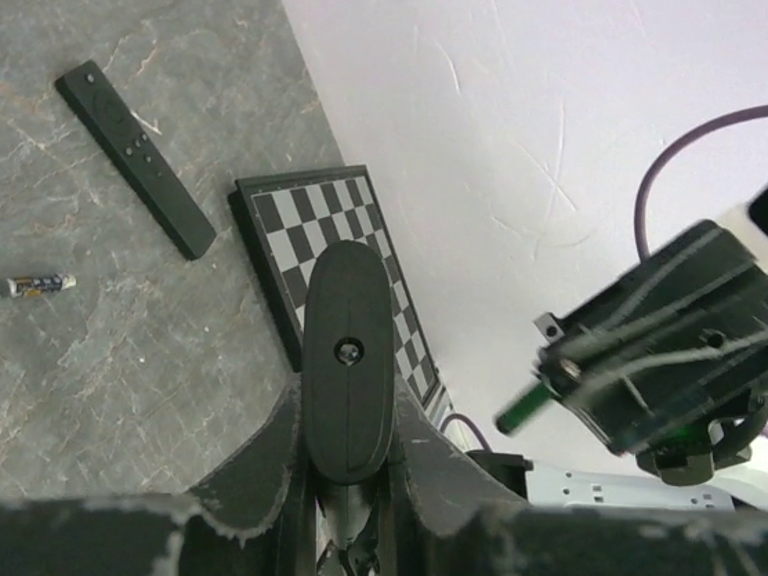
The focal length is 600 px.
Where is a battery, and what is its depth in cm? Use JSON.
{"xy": [20, 286], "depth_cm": 31.6}
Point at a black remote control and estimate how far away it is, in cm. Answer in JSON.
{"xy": [86, 89], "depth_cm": 39.1}
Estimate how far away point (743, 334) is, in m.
0.246
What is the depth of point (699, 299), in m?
0.255
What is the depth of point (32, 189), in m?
0.348
